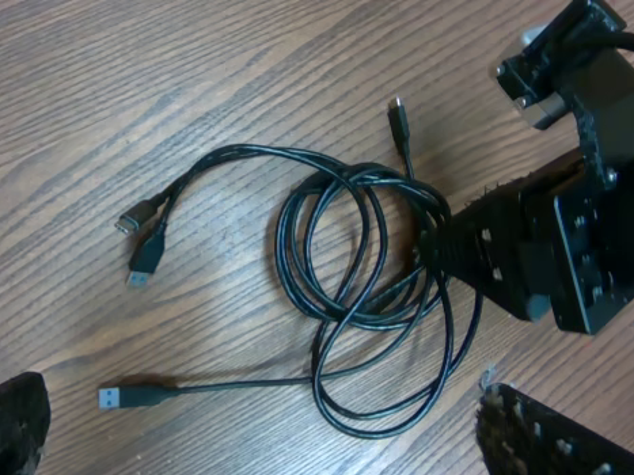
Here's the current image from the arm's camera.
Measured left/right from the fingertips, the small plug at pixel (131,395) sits 9 centimeters left.
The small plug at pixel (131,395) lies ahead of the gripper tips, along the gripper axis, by 14 centimeters.
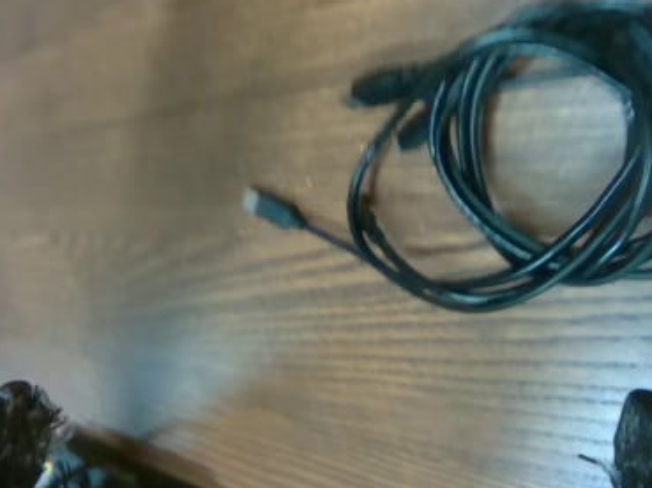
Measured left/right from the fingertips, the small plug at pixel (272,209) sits 4 centimeters left.
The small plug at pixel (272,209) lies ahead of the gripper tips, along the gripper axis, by 24 centimeters.
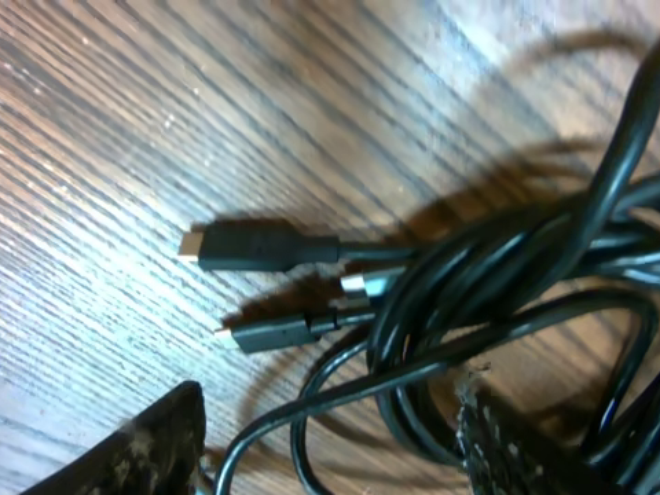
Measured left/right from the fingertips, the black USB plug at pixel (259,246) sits 2 centimeters left.
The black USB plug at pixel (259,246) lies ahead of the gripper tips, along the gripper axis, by 3 centimeters.
